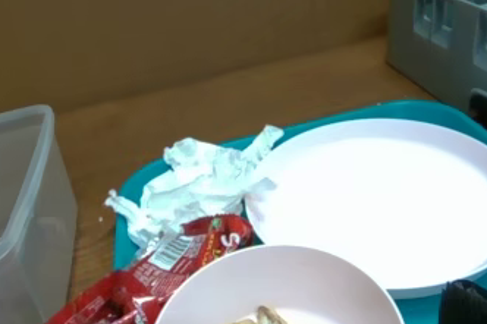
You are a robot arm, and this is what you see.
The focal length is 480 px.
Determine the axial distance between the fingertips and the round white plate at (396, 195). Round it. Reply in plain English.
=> The round white plate at (396, 195): 22 cm.
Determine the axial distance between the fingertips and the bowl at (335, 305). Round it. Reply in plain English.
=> The bowl at (335, 305): 12 cm.
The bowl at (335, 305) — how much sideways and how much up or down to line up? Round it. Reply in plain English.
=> Roughly 7 cm to the right and 13 cm down.
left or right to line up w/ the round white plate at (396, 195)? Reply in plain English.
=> Right, no doubt.
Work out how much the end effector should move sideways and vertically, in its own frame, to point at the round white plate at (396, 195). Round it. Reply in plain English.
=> The in-plane displacement from the gripper axis to the round white plate at (396, 195) amounts to 13 cm to the right and 12 cm down.
